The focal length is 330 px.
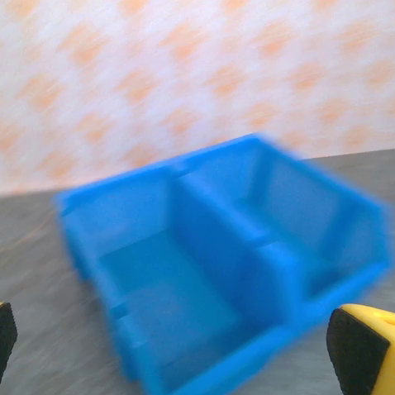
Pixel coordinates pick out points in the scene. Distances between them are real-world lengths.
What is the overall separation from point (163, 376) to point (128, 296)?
0.331 ft

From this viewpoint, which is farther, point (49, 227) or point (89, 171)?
point (89, 171)

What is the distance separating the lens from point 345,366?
0.090 meters

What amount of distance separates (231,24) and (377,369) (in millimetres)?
501

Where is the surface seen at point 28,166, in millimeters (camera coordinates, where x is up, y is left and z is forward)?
(52, 282, 518)

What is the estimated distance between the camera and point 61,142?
512 mm

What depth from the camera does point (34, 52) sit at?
427mm

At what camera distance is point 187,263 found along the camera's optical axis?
0.427 meters

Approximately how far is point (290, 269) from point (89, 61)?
0.386 m

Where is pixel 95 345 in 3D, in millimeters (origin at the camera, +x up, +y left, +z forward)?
(-156, 108, 332)

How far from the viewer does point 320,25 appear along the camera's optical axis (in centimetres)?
52.4

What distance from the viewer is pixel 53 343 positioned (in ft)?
1.081

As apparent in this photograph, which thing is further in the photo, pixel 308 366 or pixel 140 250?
pixel 140 250

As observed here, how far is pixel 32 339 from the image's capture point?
1.083 ft

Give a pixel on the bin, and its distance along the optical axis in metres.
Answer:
(155, 171), 0.402 metres

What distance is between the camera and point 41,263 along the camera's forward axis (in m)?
0.410

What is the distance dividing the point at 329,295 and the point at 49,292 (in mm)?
314

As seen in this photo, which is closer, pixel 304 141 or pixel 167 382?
pixel 167 382
